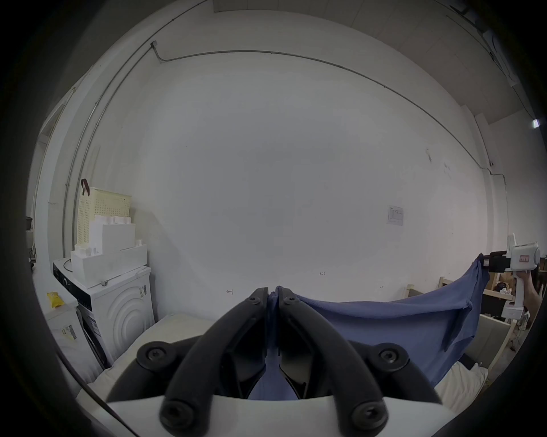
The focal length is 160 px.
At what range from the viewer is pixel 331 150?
3.773ft

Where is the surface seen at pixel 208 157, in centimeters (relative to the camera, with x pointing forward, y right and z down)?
(107.5, -47.9, -45.4)

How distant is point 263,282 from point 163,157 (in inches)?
49.01

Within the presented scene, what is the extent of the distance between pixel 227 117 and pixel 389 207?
1.554m

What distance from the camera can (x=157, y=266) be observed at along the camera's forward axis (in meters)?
1.018

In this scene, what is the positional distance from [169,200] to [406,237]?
2054 millimetres

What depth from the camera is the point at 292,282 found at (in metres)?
1.084

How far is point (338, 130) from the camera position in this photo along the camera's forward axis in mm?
1166

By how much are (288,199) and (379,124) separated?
4.185 feet

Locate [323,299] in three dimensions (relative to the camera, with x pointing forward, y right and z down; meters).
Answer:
(1.094, 0.374, 0.610)

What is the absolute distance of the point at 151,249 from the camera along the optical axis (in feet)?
3.349

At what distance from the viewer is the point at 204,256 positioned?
1049mm

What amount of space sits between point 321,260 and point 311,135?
0.956m

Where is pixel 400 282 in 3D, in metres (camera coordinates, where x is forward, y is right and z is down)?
(1.156, 1.216, 0.612)

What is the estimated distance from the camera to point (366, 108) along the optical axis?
1.217 metres

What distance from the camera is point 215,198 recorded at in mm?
1069

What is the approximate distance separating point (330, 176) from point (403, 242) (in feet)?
3.116

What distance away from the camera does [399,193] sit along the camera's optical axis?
119.5 cm

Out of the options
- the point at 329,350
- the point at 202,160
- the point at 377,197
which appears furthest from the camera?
the point at 377,197

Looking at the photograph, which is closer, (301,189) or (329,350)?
(329,350)

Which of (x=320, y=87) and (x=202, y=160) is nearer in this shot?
(x=202, y=160)

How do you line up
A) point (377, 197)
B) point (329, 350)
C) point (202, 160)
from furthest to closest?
point (377, 197) > point (202, 160) > point (329, 350)

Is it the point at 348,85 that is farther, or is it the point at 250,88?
the point at 348,85
